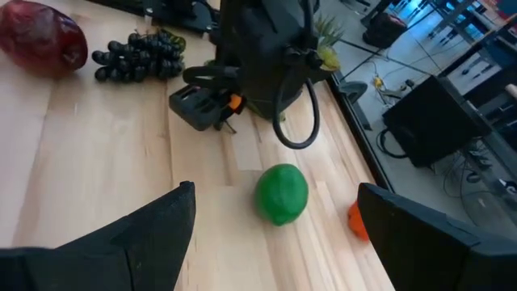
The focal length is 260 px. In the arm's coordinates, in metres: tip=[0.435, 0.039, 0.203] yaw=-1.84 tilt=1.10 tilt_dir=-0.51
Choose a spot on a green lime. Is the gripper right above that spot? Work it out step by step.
Green lime: at (282, 194)
Where the gripper would land: (176, 289)
Offset right in the image ~ 0.095 m
Offset up in the image ~ 0.103 m
Image right, in the arm's axes = (cos(yaw), sin(yaw)) = (cos(-1.84), sin(-1.84)) = (-0.266, -0.964)
Image up, in the arm's axes = (-sin(yaw), cos(yaw)) = (0.964, -0.266)
Move = offset right * image right + offset up * image up = 0.095 * (-0.266, -0.964) + 0.103 * (0.964, -0.266) = (0.074, -0.119) m
Goal = tip + move = (0.435, 0.039) + (0.074, -0.119) = (0.509, -0.080) m
Length of the move = sqrt(0.074**2 + (-0.119)**2) = 0.140 m
Lined up (within 0.02 m)? 0.140 >= 0.02, so no
